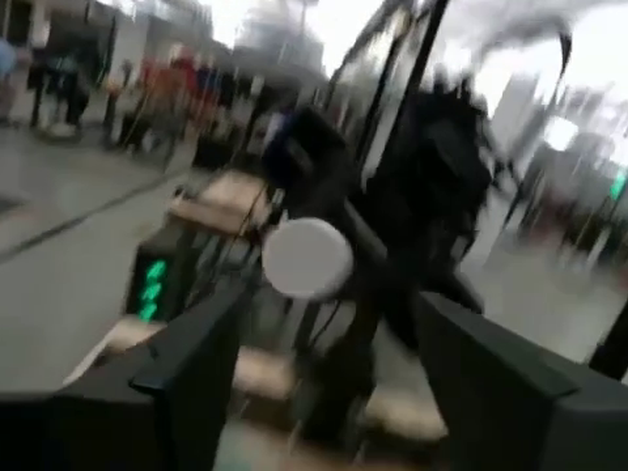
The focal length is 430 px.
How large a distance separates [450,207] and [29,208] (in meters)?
3.987

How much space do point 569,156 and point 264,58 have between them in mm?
3972

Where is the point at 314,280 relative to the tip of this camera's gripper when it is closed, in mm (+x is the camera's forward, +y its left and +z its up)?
(112, 5, -4)

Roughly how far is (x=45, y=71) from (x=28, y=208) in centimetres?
283.3

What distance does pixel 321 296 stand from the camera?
223 mm

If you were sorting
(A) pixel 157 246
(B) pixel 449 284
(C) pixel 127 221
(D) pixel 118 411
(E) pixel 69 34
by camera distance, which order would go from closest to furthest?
(D) pixel 118 411
(B) pixel 449 284
(A) pixel 157 246
(C) pixel 127 221
(E) pixel 69 34

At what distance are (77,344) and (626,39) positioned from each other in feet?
18.611

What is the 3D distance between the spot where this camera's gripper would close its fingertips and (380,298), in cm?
18.4

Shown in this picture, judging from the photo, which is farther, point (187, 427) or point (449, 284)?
point (449, 284)

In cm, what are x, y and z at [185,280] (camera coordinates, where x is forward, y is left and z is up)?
(206.5, 63.8, -22.3)

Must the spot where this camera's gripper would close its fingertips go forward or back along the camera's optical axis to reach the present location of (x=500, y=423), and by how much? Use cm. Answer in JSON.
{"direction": "back", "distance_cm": 3.8}

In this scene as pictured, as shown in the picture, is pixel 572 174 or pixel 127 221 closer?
pixel 127 221

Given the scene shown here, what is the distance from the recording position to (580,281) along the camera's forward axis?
5.683 metres

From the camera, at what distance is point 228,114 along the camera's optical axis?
5416 millimetres

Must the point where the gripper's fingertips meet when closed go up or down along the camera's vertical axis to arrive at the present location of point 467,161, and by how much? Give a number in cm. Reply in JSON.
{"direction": "up", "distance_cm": 7.3}

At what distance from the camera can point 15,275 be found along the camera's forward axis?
96.56 inches

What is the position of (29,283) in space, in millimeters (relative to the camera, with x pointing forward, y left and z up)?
(2431, 1696, -284)

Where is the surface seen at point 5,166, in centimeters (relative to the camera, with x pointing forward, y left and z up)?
(415.1, 314.0, 70.1)

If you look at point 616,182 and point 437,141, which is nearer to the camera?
point 437,141

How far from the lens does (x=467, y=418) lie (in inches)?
3.22

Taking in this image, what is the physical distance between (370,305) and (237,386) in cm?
50.5

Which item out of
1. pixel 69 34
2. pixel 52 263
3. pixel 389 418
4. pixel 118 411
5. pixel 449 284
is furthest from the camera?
pixel 69 34

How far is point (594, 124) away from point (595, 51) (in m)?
0.817

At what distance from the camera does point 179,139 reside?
5666 millimetres

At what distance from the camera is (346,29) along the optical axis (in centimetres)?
506.7

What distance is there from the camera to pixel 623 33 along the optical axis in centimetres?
450.1

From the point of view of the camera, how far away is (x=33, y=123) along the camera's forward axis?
539.9 centimetres
